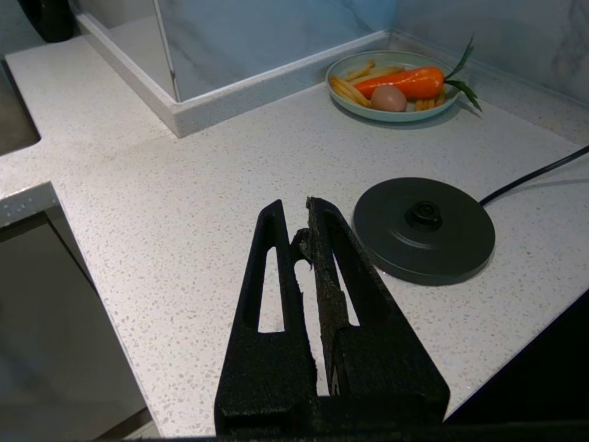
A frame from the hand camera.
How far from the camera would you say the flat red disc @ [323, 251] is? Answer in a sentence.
I don't see a flat red disc.
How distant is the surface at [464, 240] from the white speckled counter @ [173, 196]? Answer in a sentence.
I get 31.2 cm.
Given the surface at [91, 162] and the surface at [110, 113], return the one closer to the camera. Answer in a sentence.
I'd say the surface at [91, 162].
